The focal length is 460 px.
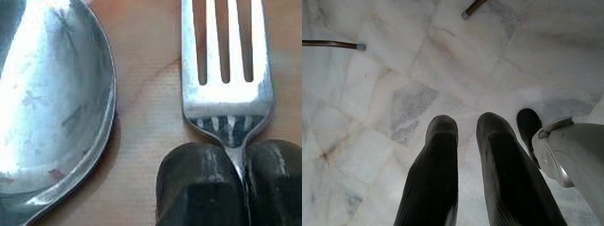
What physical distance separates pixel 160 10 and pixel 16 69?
0.06 meters

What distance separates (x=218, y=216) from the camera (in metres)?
0.08

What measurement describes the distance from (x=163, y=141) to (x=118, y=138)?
0.038 feet

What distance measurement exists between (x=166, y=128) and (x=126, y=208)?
0.082 feet

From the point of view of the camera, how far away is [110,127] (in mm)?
112

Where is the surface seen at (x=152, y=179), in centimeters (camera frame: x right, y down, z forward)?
(0.0, 1.6, 11.2)

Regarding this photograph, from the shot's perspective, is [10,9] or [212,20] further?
[212,20]

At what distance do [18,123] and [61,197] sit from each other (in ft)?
0.06

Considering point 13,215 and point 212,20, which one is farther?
point 212,20

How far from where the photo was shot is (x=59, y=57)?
10.9 cm

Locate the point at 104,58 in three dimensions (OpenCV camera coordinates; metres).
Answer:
(-0.012, -0.013, 0.116)

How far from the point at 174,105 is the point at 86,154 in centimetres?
3.2

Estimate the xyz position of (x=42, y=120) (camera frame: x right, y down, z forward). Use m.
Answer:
(-0.024, 0.002, 0.102)

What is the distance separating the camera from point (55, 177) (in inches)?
3.91

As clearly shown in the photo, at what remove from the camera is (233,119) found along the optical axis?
4.90 inches

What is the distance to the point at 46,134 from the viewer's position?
10.1 cm

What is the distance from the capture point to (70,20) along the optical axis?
0.381ft

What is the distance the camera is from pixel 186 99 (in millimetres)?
126

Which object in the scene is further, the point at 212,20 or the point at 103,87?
the point at 212,20

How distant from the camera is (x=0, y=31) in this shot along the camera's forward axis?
0.369 ft

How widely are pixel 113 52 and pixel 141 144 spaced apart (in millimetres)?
34
